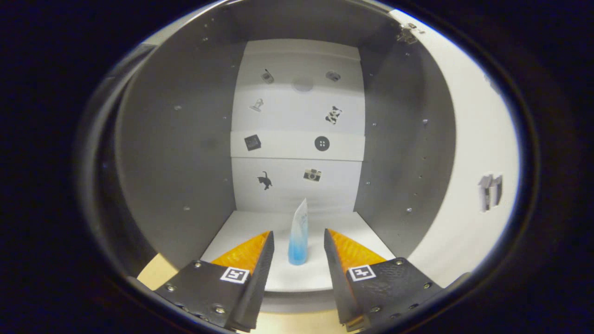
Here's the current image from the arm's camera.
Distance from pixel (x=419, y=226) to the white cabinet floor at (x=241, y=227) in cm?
33.8 centimeters or so.
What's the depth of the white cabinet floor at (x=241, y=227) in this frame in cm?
It's about 29.7 centimeters away.
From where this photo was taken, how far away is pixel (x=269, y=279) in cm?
16.2 centimeters.
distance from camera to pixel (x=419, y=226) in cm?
Its depth is about 15.9 centimeters.
